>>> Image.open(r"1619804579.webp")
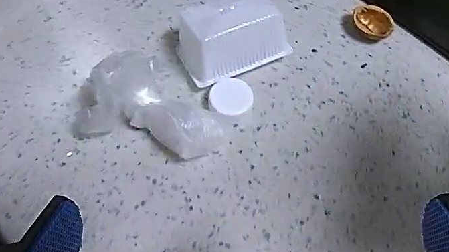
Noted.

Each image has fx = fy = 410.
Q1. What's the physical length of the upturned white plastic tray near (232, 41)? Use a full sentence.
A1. Measured along its longest side, the upturned white plastic tray near (232, 41) is about 0.082 m.

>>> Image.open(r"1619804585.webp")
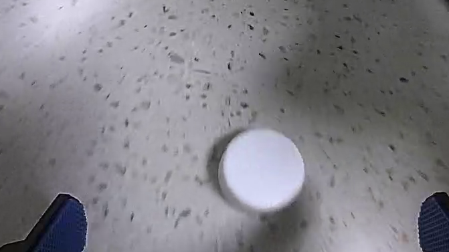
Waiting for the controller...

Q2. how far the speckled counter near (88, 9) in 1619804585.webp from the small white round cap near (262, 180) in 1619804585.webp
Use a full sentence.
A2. The straight-line distance between the speckled counter near (88, 9) in 1619804585.webp and the small white round cap near (262, 180) in 1619804585.webp is 0.111 m.

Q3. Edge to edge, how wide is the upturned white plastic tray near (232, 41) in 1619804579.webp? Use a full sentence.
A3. A grasp on the upturned white plastic tray near (232, 41) in 1619804579.webp requires a jaw opening of about 0.055 m.

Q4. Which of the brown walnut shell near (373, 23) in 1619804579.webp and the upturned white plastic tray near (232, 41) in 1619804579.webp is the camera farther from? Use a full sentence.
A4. Looking at the brown walnut shell near (373, 23) in 1619804579.webp and the upturned white plastic tray near (232, 41) in 1619804579.webp, the one further back is the brown walnut shell.

